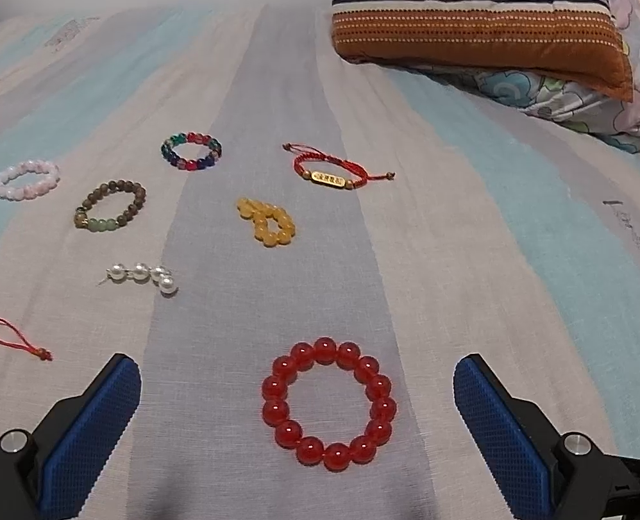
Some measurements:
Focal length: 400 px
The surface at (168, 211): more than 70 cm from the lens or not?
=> no
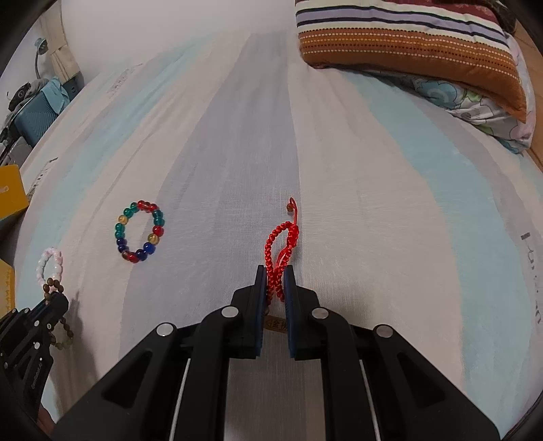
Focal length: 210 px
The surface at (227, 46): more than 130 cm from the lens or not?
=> no
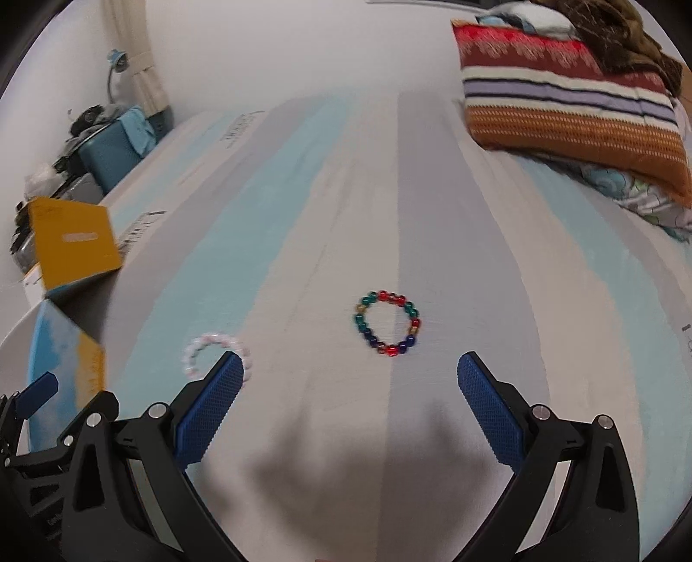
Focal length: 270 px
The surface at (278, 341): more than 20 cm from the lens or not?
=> yes
